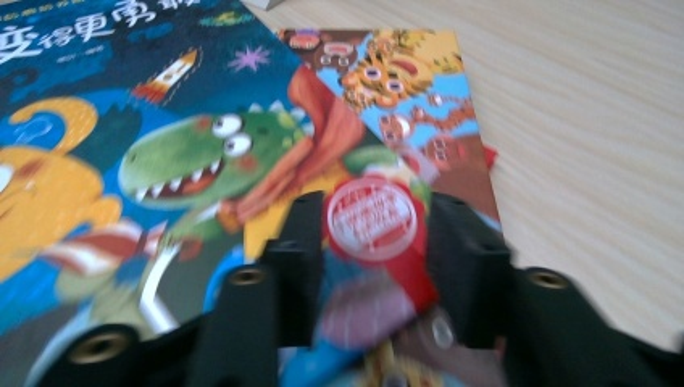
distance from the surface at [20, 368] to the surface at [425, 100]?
167 mm

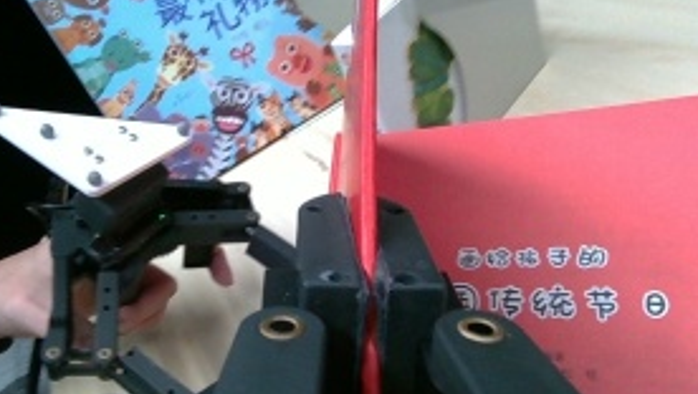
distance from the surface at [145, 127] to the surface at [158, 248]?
69 mm

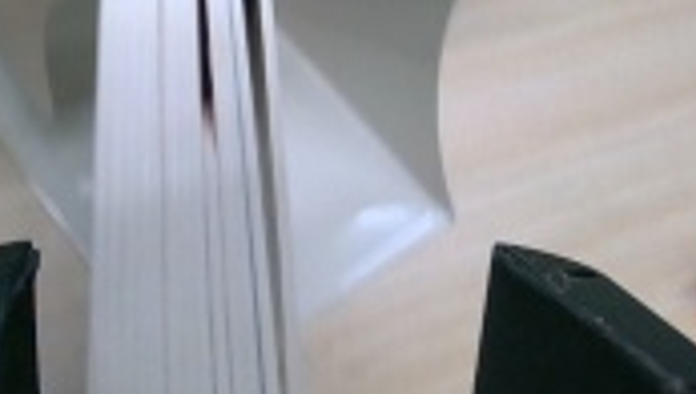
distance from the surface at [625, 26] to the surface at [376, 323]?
137 mm

